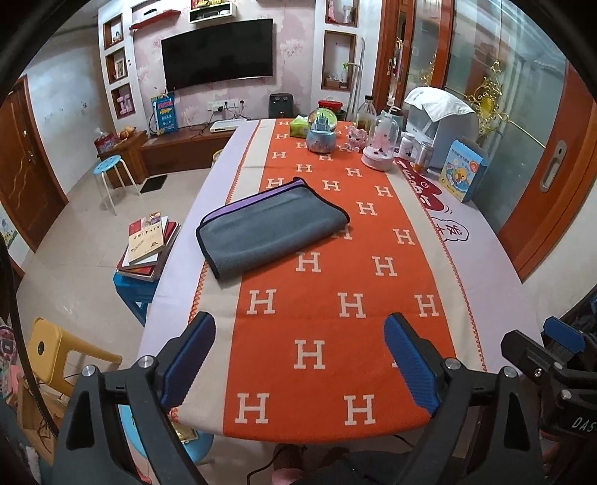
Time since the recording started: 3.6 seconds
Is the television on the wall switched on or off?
The television looks switched off, as its screen is dark.
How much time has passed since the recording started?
3.6 seconds have passed since the recording started.
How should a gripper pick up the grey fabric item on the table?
Pinch an edge and lift gently.
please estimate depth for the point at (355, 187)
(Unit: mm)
Roughly 600 mm
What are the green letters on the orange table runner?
The letters on the orange runner are not green; they are pale, whitish H shapes.
